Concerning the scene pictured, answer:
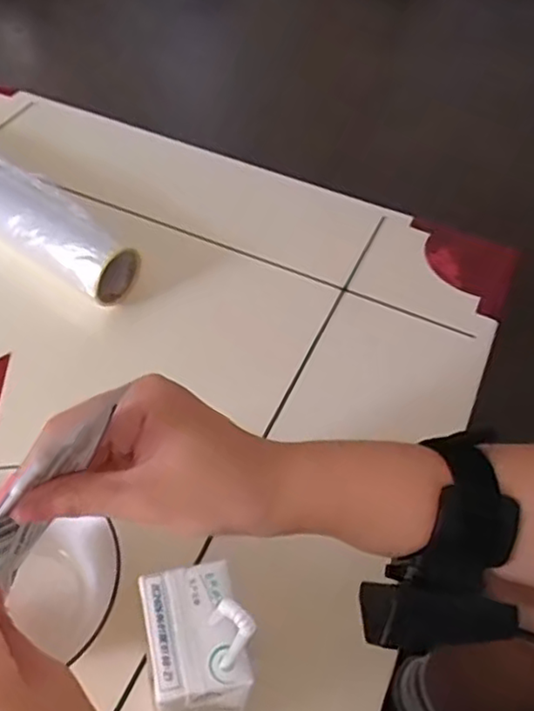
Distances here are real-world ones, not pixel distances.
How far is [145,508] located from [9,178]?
368 millimetres

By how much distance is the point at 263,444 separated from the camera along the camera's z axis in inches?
11.95

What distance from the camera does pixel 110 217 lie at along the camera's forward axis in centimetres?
58.8

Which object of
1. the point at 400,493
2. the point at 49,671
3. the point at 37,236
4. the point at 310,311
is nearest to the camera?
the point at 49,671

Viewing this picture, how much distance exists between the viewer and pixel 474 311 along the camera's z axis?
22.11 inches

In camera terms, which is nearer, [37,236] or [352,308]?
[37,236]

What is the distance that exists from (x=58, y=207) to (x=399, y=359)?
31.1 cm

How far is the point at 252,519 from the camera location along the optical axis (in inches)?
11.17

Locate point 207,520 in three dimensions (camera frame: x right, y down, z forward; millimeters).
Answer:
(-26, 73, 280)

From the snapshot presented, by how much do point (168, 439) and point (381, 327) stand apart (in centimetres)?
32.3

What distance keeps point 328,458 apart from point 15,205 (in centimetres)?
35.5

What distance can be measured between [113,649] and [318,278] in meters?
0.34

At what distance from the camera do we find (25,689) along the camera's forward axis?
239mm

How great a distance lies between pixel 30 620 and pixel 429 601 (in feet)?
0.66

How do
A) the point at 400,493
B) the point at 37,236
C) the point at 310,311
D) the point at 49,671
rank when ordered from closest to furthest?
1. the point at 49,671
2. the point at 400,493
3. the point at 37,236
4. the point at 310,311

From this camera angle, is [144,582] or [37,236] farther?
[37,236]

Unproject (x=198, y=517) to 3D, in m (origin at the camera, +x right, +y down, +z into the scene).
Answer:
(-0.030, 0.071, 0.279)

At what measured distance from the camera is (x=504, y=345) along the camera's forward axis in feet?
3.61

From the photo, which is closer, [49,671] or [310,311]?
[49,671]

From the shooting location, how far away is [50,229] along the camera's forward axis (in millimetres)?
498

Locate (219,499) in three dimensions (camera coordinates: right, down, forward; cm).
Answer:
(-2.1, 6.2, 27.8)

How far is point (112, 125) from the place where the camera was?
669 millimetres

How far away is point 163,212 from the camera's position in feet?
1.94
